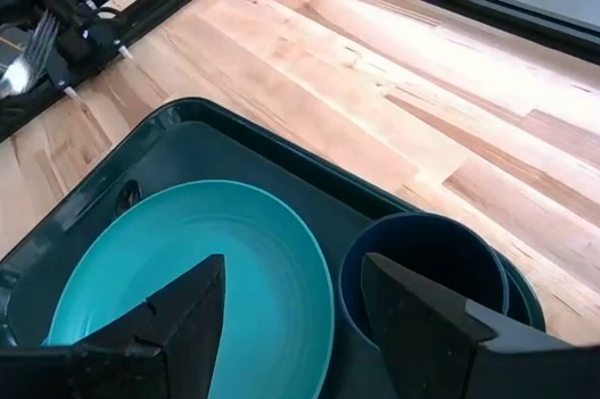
Where would the dark cup at (424,240) land, top or bottom, once the image is given a quarter-turn clockwise?
Answer:
Bottom.
Would a small rightward shift of the gripper, as seen by the wrist camera, take it away from or toward the dark cup at (424,240)?
Answer:
Toward.
